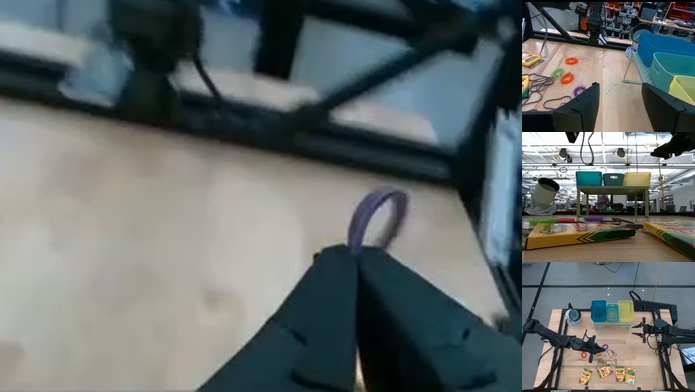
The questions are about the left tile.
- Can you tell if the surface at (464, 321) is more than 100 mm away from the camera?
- no
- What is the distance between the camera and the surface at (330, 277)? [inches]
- Close to 3.6 in.
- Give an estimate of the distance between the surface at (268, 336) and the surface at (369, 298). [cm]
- Just about 2.1 cm.
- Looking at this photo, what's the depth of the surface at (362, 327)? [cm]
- It's roughly 9.0 cm from the lens.
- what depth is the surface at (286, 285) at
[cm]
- Its depth is about 48.0 cm.
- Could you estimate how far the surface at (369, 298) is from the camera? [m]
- The depth is 0.087 m.
